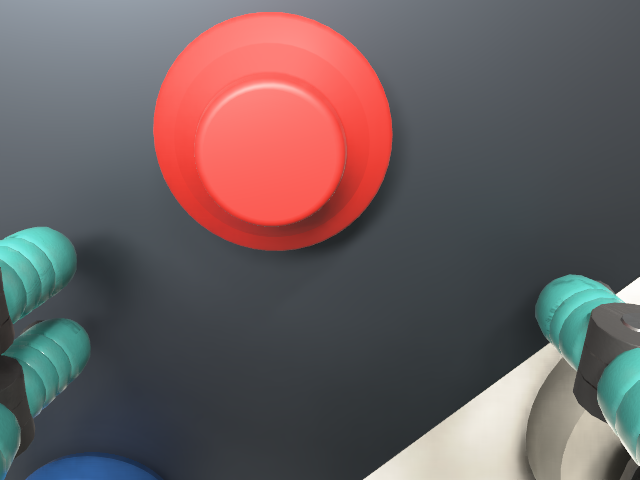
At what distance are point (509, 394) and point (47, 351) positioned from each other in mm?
141

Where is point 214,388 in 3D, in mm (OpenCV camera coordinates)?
(-30, 43, 155)

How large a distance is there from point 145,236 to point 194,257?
13mm

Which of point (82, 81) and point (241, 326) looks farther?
point (241, 326)

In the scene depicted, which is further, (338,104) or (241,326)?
(241,326)

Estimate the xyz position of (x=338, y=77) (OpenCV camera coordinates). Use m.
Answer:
(0.004, -0.032, 0.107)

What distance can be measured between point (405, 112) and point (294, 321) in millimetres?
63

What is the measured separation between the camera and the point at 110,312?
0.476 feet

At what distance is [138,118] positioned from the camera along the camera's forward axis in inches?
4.98

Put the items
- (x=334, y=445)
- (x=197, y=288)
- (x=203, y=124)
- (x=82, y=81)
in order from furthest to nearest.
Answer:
1. (x=334, y=445)
2. (x=197, y=288)
3. (x=82, y=81)
4. (x=203, y=124)

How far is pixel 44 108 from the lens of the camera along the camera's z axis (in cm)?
12.5

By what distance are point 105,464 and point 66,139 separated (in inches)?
3.70

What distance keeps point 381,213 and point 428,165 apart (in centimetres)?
1.7

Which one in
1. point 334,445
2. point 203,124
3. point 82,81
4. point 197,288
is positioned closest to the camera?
point 203,124

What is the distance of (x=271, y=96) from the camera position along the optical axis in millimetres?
98

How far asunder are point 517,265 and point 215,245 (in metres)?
0.080

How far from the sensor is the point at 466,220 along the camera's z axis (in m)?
0.138

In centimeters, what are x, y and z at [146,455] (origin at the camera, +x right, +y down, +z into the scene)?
(-5.3, 6.5, 16.3)

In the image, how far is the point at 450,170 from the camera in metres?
0.133

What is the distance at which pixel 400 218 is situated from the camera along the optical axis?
0.138 meters

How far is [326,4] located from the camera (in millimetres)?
119

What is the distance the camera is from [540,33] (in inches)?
4.81
